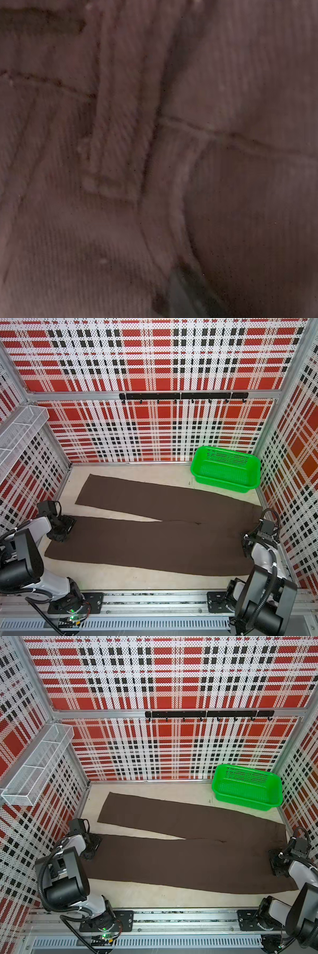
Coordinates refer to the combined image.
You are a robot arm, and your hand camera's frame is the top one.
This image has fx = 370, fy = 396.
For this image, determine the depth of the fly near x=15, y=199. Measure in centimetres.
Answer:
10.0 cm, roughly.
The point at x=89, y=294: more than 6.5 cm from the lens or not?
Answer:
yep
How far would I have to move to get from the point at x=34, y=228 to the fly near x=15, y=199 in a straight line, in centimetres?
Answer:
Around 0.9 cm, point to point.
Tell me the distance from the camera to the point at x=305, y=53. Measure in centimetres.
Answer:
Maybe 8.0 cm.
the depth at the point at x=244, y=249, in centimetres?
Answer:
I'd estimate 9.5 cm.
